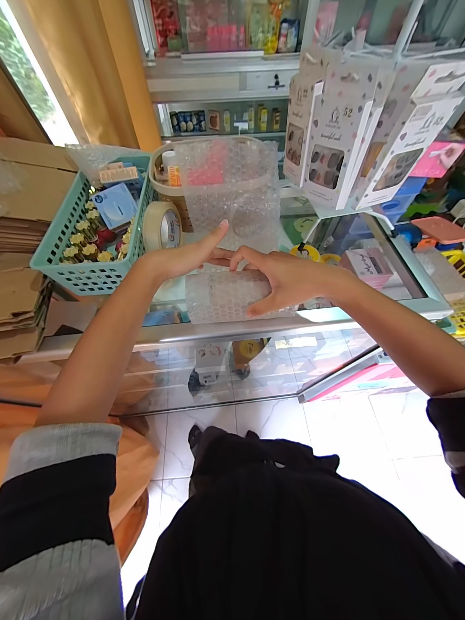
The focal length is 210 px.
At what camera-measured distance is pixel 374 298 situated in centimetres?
24.2

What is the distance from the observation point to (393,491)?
3.381 ft

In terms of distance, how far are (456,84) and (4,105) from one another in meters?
0.741

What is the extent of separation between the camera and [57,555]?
150 millimetres

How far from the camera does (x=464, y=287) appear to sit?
525 millimetres

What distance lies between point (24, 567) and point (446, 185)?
2.819m

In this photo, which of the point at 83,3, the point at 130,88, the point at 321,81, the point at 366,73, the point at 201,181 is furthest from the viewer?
the point at 130,88

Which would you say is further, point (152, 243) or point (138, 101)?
point (138, 101)

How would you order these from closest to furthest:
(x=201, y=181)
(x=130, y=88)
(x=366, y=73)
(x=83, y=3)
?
(x=366, y=73)
(x=201, y=181)
(x=83, y=3)
(x=130, y=88)

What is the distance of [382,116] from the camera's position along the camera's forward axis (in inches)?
10.32

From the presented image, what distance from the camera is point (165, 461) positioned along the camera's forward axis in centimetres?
110.9

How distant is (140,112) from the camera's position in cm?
105.2

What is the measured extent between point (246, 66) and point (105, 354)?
169.9cm

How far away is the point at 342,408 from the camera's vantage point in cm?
124.9

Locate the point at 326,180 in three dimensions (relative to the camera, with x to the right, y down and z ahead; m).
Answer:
(0.135, -0.186, 0.307)

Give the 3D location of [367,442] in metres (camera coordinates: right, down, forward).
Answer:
(0.728, 0.714, 1.143)

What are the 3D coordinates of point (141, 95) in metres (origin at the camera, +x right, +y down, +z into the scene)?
(-0.445, -1.048, 1.041)

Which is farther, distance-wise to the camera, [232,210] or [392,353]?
[232,210]

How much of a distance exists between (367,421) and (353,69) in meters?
1.413

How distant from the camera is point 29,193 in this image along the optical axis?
0.354 meters

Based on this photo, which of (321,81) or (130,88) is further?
(130,88)

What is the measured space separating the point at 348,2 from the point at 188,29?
1041 millimetres

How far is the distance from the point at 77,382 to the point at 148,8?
201.1cm
